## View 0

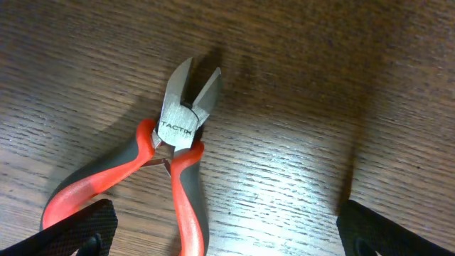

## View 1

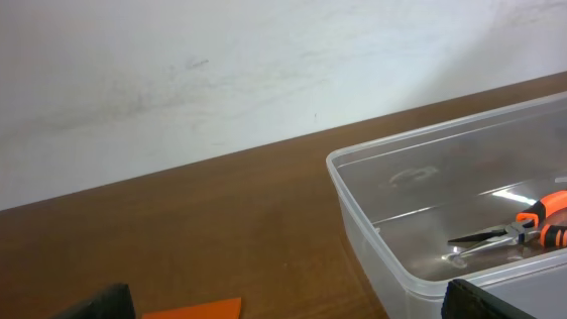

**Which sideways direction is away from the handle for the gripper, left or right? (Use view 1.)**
Left.

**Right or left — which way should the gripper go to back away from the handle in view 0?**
Right.

